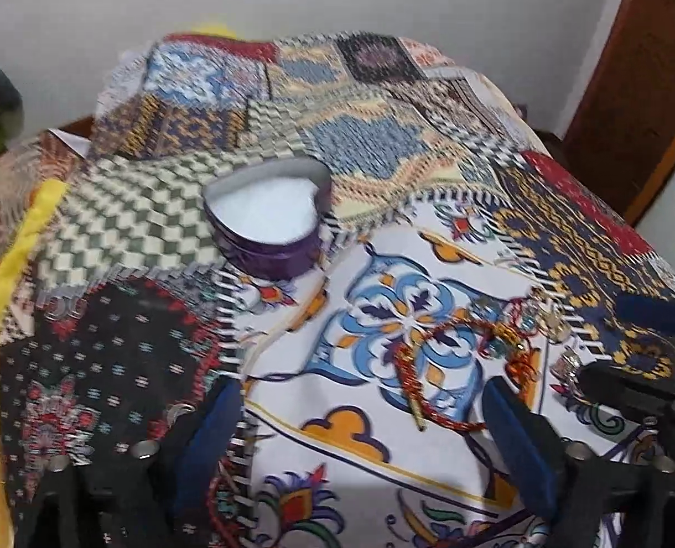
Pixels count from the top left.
(1) depth from camera for pixel <320, 496>
Solution: ~10 centimetres
(2) Please verify whether the lens is less than 5 centimetres from pixel <346, 521>.
Solution: no
(3) Pixel <311, 536> is less than 6.9 centimetres from camera, true?
Solution: no
(4) What's the range from the camera to pixel <468, 18>?
Solution: ~116 centimetres
(5) In this picture, how far from the camera is pixel <250, 310>?
Solution: ~21 centimetres
(6) Tell me how far into the scene pixel <401, 112> sits, measured from the camera.
Solution: ~37 centimetres
(7) what depth is pixel <398, 485> at
Solution: ~10 centimetres
